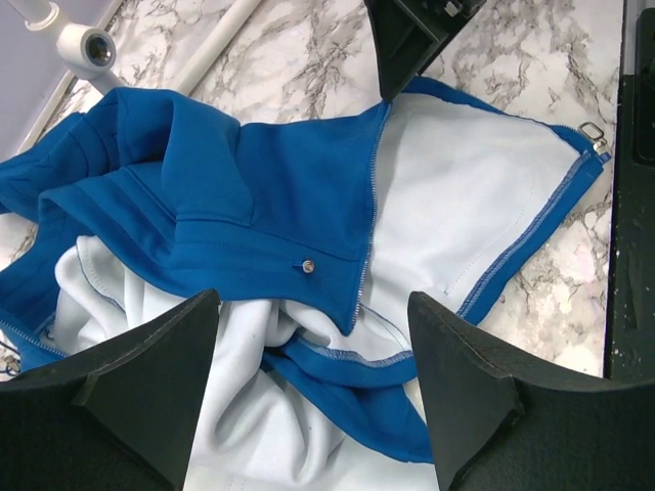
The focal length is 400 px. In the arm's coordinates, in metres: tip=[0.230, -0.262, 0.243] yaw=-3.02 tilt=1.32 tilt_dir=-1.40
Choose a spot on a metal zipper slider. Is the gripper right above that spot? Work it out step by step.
Metal zipper slider: pixel (590, 130)
Going straight down, the gripper lands at: (370, 373)
Gap right in the picture ≈ 0.230 m
Gap up in the picture ≈ 0.235 m
Picture right, in the arm's axes = (cos(yaw), sin(yaw)) = (cos(-3.02), sin(-3.02)) = (-0.993, -0.121)
Picture up, in the arm's axes = (-sin(yaw), cos(yaw)) = (0.121, -0.993)
Move = gap right × picture right + gap up × picture up = 0.230 × (-0.993, -0.121) + 0.235 × (0.121, -0.993) = (-0.200, -0.261) m
New position = tip + move = (0.230, -0.262) + (-0.200, -0.261) = (0.030, -0.523) m
Distance to move = √((-0.200)² + (-0.261)²) = 0.329 m
Lined up (within 0.02 m)? 0.329 ≥ 0.02, so no
